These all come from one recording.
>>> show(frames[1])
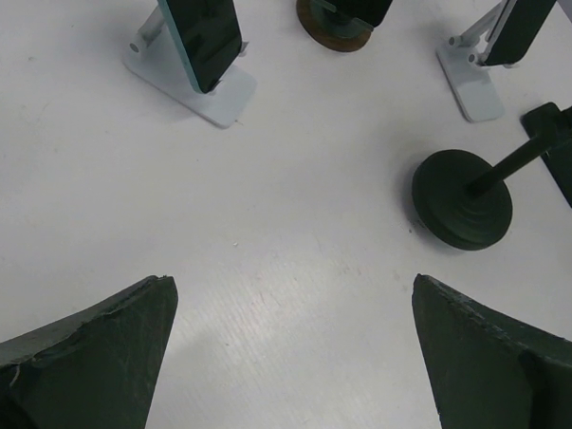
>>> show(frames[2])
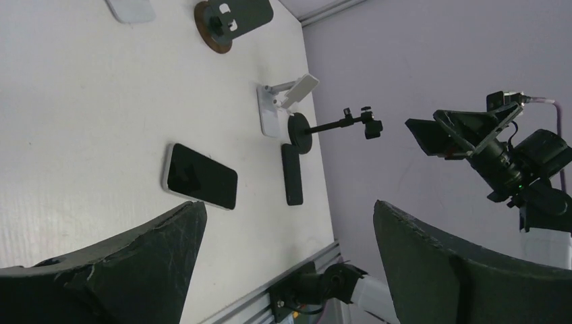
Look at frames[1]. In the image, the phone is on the left.
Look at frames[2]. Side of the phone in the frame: left.
